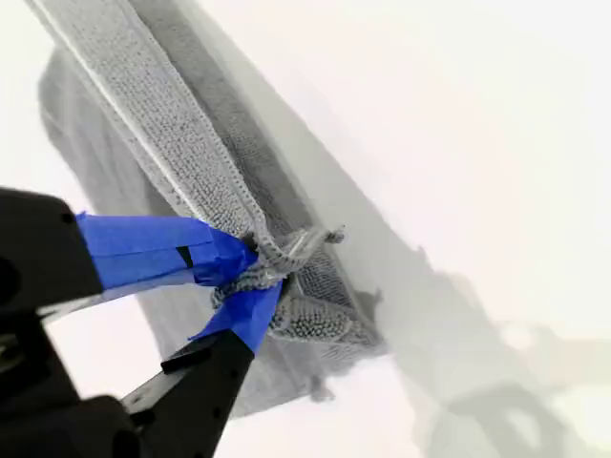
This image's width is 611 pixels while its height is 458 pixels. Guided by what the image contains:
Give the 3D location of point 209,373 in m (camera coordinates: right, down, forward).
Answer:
(-0.021, 0.030, 0.090)

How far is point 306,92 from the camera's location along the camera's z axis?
175 millimetres

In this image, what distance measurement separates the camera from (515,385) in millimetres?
156

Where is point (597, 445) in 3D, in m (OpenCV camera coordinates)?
(0.099, 0.074, 0.146)

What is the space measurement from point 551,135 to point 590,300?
0.180ft

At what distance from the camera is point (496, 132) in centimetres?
14.6

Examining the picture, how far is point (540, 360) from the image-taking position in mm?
150

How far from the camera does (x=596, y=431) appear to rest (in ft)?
0.479

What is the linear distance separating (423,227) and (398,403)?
74 mm

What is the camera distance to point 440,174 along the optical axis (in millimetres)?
156

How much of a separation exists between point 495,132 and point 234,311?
10.5 cm

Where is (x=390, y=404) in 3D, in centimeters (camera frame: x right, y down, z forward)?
(3.4, 7.3, 17.9)

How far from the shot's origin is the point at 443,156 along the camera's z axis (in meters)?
0.155

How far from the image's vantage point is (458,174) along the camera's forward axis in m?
0.154

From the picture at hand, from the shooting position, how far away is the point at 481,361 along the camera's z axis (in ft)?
0.523
